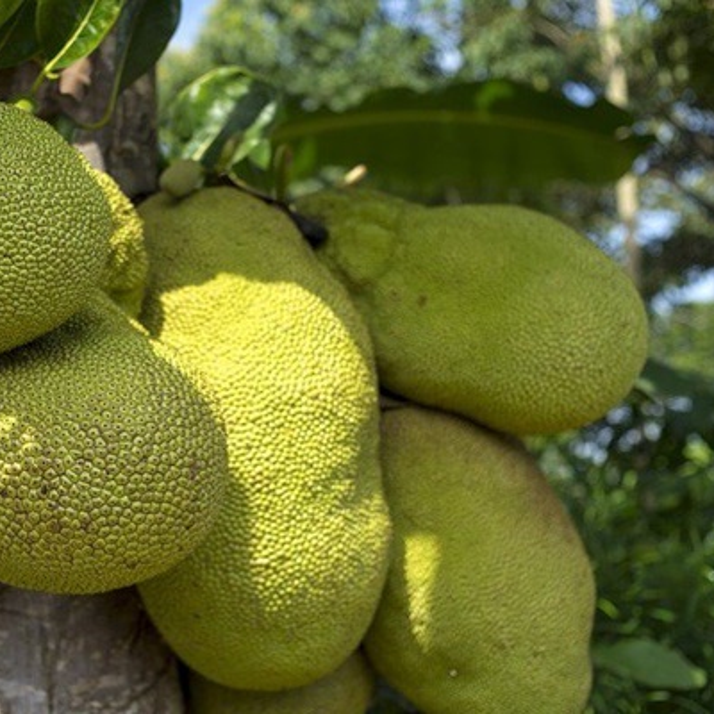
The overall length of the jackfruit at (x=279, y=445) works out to 1.7 ft.
